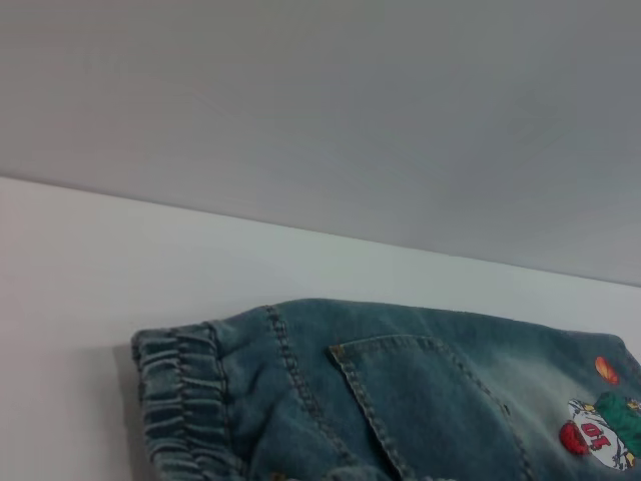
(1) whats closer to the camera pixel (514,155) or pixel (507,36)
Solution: Pixel (507,36) sits closer.
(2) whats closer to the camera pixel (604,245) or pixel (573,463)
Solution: Pixel (573,463) sits closer.
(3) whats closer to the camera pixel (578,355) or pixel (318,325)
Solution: Pixel (318,325) sits closer.
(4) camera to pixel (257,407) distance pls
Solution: 30.4 centimeters.
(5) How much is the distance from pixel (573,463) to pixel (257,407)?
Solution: That's roughly 23.6 centimeters.
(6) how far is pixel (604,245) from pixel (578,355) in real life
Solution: approx 14.5 centimeters
